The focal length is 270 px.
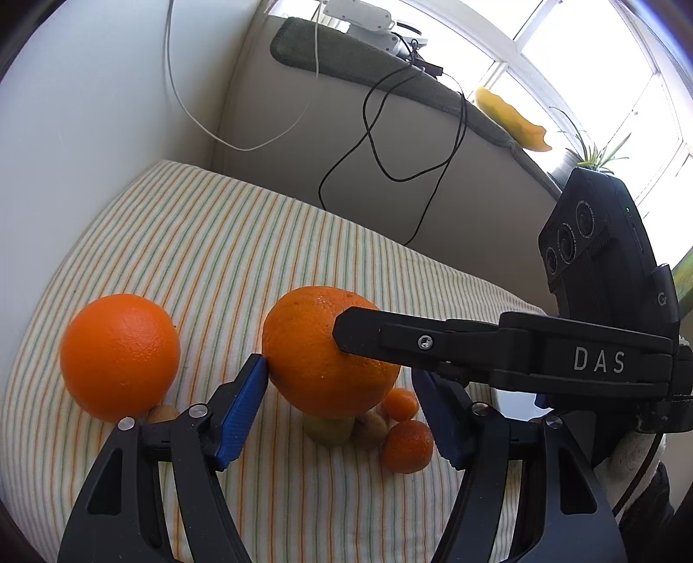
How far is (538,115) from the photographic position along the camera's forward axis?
0.831 m

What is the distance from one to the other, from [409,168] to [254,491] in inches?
18.95

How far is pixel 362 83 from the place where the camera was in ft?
1.020

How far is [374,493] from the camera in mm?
140

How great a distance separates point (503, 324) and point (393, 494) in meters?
0.158

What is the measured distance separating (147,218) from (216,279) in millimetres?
95

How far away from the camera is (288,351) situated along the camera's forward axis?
0.357ft

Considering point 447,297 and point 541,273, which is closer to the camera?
point 447,297

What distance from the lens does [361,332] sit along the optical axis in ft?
0.316

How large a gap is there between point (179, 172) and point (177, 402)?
0.231 m

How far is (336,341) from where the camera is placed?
0.339ft

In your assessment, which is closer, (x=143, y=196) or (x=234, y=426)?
(x=234, y=426)

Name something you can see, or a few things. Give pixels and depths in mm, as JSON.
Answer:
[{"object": "green fruit", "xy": [327, 429], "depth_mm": 142}, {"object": "striped cloth", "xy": [217, 243], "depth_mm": 206}]

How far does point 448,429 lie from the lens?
0.072 m

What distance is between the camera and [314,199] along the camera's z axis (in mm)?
484

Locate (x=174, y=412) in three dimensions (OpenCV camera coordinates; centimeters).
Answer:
(-9.1, 6.7, 11.3)

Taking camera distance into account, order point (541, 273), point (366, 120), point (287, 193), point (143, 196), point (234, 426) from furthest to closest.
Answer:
point (541, 273) > point (287, 193) > point (366, 120) > point (143, 196) > point (234, 426)

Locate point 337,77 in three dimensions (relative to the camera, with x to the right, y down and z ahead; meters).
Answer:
(-0.006, -0.314, 0.307)
